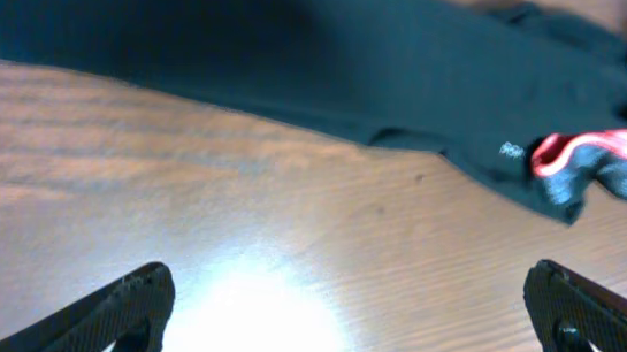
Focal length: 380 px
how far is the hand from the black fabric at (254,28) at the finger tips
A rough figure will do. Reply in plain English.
Straight-line range from the fingertips to the black fabric at (254,28): 7in.
